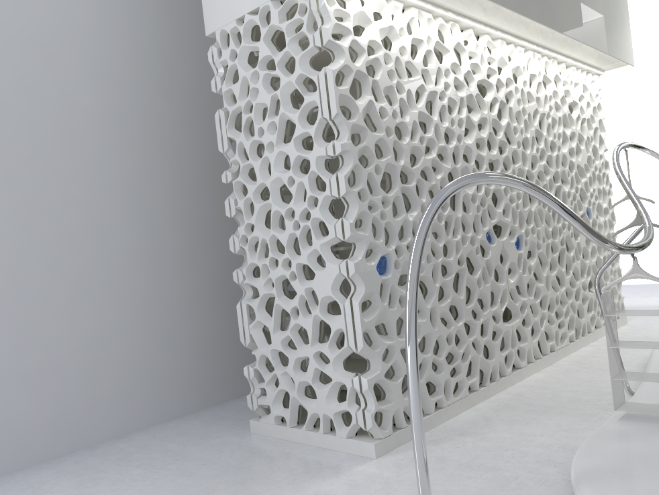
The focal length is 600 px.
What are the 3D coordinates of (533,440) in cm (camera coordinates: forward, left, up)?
(381, -130, -123)

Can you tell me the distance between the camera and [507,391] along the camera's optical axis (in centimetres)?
502

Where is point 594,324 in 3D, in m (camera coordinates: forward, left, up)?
(6.68, -2.97, -0.86)

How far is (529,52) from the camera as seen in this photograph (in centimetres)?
598

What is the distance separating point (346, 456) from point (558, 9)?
4435 millimetres

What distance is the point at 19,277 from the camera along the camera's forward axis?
175 inches

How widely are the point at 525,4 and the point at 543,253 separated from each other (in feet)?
7.56

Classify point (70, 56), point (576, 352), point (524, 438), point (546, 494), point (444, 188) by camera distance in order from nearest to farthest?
point (444, 188), point (546, 494), point (524, 438), point (70, 56), point (576, 352)

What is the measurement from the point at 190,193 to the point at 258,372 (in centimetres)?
194

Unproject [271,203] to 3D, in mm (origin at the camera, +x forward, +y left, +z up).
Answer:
(4269, 417, 318)

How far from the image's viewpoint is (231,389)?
5779mm

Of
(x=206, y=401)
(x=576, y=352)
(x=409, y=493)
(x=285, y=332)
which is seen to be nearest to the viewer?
(x=409, y=493)

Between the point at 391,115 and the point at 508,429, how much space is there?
7.58ft

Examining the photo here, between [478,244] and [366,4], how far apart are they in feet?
6.87

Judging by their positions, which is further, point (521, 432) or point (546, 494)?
point (521, 432)

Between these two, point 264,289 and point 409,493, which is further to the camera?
point 264,289

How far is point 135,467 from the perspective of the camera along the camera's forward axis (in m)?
4.15

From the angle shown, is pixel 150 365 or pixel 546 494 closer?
pixel 546 494

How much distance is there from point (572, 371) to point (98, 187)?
4.47 meters

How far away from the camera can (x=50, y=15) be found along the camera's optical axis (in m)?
4.78

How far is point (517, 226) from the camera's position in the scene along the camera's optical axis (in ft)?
18.0

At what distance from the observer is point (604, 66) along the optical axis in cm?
721

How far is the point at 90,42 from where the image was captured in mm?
5014
